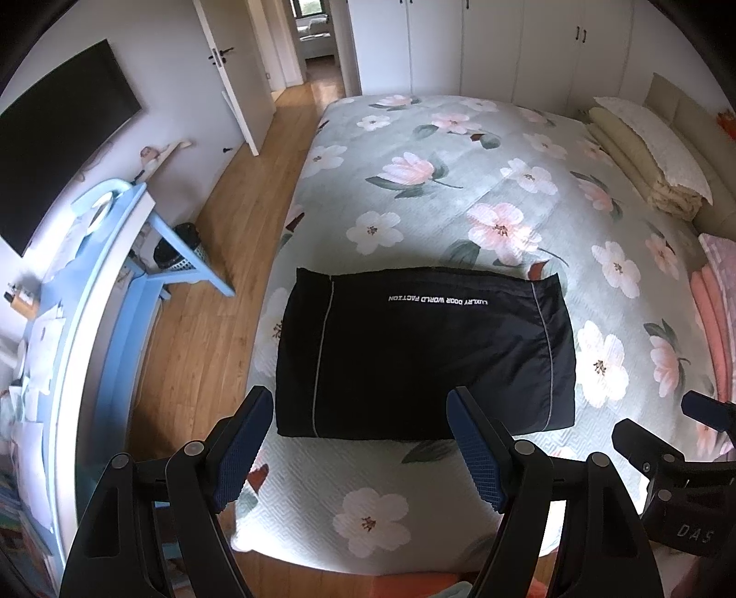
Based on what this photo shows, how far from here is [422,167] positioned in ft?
2.323

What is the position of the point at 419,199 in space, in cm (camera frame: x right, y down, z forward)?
(13.9, -28.5, 64.6)

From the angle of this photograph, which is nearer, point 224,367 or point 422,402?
point 422,402

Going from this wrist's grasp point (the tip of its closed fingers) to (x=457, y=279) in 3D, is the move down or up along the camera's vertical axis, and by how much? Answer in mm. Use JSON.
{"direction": "up", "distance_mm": 94}

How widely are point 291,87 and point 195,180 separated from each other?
6.967ft

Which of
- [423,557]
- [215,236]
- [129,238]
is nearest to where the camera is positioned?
[423,557]

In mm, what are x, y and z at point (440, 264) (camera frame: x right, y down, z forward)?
(157, -105, 557)

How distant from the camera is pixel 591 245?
55.3 cm

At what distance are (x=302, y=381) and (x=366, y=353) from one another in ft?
0.345

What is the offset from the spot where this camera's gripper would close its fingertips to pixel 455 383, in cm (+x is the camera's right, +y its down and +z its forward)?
(13.2, 6.1, 25.3)

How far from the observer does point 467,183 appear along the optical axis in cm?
66.5

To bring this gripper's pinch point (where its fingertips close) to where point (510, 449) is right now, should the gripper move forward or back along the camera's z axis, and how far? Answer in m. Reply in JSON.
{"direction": "back", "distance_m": 0.058}

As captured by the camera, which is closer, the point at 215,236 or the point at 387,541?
the point at 387,541

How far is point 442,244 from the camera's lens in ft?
1.901

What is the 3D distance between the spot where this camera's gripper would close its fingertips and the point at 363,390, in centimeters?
27.8

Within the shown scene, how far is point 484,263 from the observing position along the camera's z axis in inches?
21.67

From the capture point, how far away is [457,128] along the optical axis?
809 millimetres

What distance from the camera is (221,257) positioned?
4.188 feet

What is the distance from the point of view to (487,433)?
8.2 cm

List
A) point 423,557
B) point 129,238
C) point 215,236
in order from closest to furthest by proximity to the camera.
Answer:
point 423,557, point 129,238, point 215,236

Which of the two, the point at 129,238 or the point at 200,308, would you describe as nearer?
the point at 129,238

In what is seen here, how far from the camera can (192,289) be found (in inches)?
47.77

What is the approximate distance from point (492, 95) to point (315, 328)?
77.62 inches

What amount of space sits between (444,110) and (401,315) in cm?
97.1

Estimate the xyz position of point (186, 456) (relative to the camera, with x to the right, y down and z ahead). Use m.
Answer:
(-0.054, 0.043, 0.067)

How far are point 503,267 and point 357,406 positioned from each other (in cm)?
40.9

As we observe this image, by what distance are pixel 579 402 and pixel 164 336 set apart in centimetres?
152.7
